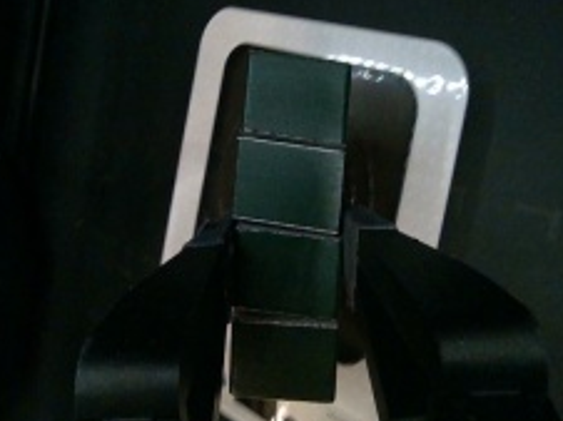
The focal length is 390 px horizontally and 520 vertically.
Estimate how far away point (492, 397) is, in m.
0.072
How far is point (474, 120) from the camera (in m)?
0.203
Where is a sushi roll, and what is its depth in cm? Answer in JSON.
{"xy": [292, 210], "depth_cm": 13.0}
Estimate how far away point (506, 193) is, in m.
0.194
